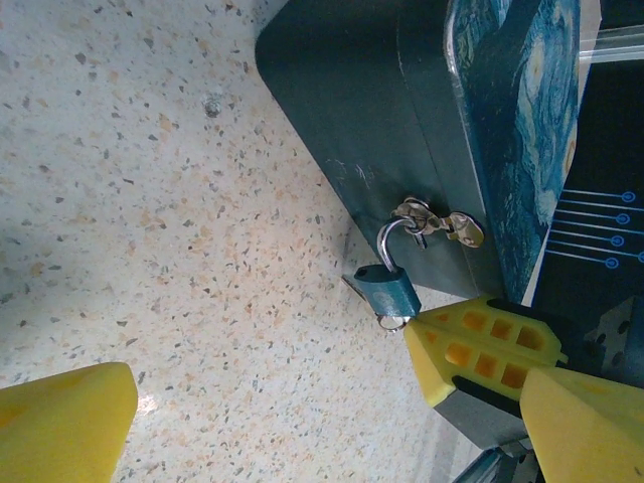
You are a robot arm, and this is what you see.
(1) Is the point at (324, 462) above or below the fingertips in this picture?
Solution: below
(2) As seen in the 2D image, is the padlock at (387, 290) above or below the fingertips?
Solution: above
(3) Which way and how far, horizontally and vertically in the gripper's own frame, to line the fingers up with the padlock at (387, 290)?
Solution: right: 1.0 in, then down: 1.0 in
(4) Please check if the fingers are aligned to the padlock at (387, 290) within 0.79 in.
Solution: no
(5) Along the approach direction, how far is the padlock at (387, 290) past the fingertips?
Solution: 3.1 in
